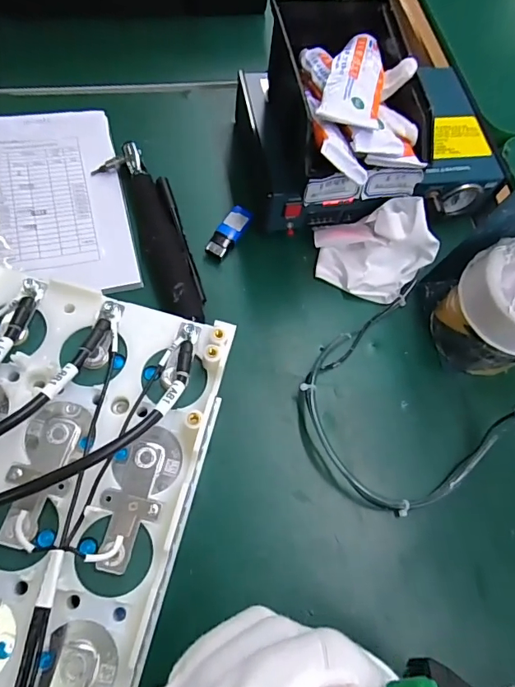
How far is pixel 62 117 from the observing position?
478 mm

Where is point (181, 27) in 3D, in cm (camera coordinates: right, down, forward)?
(-9.5, -39.6, 58.0)

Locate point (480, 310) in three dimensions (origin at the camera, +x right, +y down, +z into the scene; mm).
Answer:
(174, -25, 360)

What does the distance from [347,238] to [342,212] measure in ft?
0.083

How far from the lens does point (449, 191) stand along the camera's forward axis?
442 mm

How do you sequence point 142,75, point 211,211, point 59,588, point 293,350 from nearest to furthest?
1. point 59,588
2. point 293,350
3. point 211,211
4. point 142,75

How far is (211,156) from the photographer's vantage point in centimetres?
48.8

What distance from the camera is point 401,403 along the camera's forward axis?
0.405 m

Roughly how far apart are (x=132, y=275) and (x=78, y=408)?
217 mm

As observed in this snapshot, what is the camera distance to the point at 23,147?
17.90 inches

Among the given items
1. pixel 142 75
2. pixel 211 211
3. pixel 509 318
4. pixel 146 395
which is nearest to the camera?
pixel 146 395

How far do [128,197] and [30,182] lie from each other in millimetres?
92

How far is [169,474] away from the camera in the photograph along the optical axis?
21.5 centimetres

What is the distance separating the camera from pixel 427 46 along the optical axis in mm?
539

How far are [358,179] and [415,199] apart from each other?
0.300ft

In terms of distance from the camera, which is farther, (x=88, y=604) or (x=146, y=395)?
(x=146, y=395)

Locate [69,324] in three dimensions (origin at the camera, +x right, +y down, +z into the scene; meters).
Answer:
(-0.097, -0.010, 0.236)

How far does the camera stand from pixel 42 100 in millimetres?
488

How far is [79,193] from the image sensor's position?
1.454ft

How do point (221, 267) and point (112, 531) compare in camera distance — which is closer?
point (112, 531)

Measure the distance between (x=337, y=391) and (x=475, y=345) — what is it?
120 millimetres

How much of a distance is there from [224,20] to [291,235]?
1.152 feet

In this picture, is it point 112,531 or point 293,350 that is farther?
point 293,350
